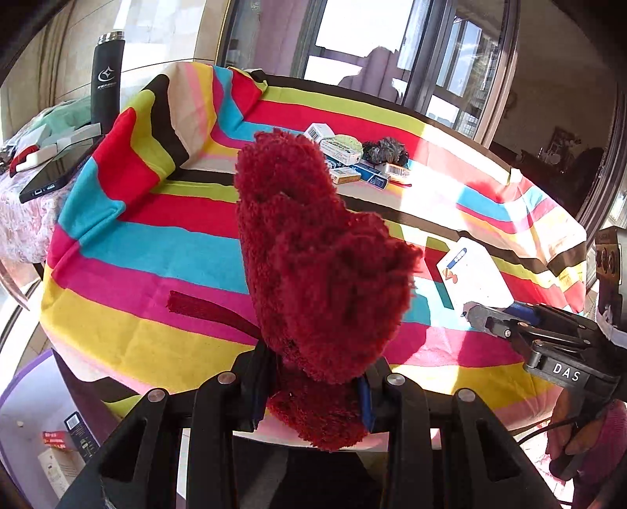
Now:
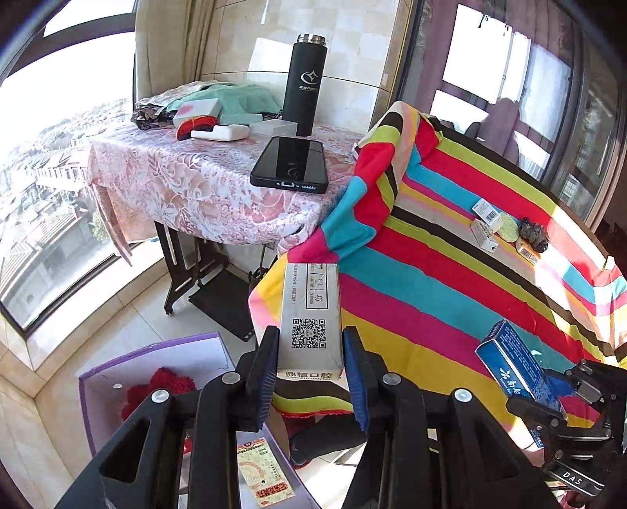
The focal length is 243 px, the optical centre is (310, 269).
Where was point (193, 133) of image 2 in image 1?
[17, 168]
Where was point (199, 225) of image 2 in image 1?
[24, 252]
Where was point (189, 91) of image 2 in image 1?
[35, 121]
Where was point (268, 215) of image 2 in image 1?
[38, 224]
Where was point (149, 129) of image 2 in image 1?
[3, 173]
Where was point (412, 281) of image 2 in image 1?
[164, 244]
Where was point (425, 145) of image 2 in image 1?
[246, 100]
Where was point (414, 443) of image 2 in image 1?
on the gripper
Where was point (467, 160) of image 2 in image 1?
[299, 102]
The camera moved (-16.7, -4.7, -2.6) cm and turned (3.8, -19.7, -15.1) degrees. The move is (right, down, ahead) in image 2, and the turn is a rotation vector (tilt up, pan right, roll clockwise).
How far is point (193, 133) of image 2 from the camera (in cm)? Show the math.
In image 1: (17, 168)
Lens distortion: too large to triangulate
Depth by eye ≈ 31.2 cm
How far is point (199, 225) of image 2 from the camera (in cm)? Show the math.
In image 1: (24, 252)
Lens distortion: too large to triangulate
Depth by eye ≈ 31.2 cm
